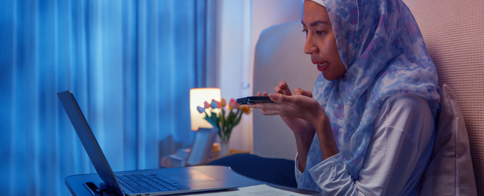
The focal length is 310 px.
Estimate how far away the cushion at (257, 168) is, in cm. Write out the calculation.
Endpoints: (206, 164), (296, 182)
Physical size ≈ 34.6 cm
Size in the image = √((296 − 206)² + (182 − 164)²) = 92 px
Depth = focal length × physical size / size in the image = 310 × 34.6 / 92 = 116.6 cm
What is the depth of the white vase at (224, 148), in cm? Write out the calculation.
Endpoints: (224, 141), (224, 156)
Physical size ≈ 11.2 cm
Size in the image = 156 − 141 = 15 px
Depth = focal length × physical size / size in the image = 310 × 11.2 / 15 = 231.5 cm
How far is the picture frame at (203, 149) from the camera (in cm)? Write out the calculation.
Endpoints: (209, 128), (196, 165)
Physical size ≈ 26.0 cm
Size in the image = √((209 − 196)² + (165 − 128)²) = 39 px
Depth = focal length × physical size / size in the image = 310 × 26.0 / 39 = 206.7 cm
